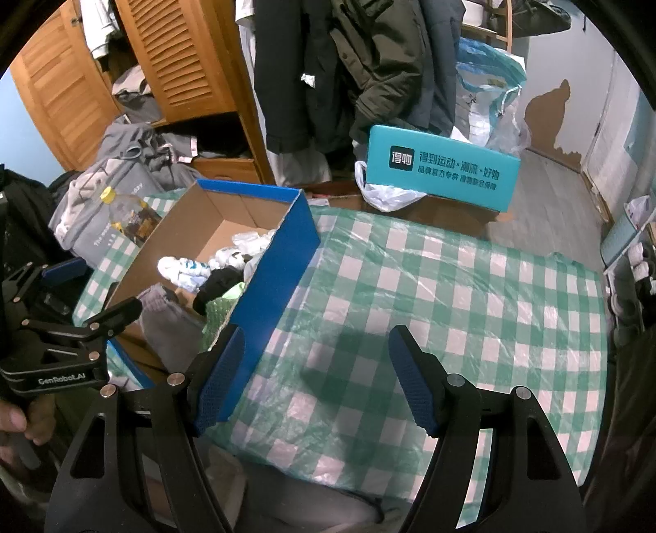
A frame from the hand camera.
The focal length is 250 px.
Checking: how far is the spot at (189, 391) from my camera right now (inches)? 2.7 inches, roughly.
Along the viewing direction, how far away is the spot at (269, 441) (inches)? 9.9 inches or so.
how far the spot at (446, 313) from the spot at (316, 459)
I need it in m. About 0.262 meters.
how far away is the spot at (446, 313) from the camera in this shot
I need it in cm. I'd estimate 32.5 centimeters.
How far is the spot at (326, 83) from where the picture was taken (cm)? I'd say 46.4 centimeters.
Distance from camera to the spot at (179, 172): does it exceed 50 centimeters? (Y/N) Y
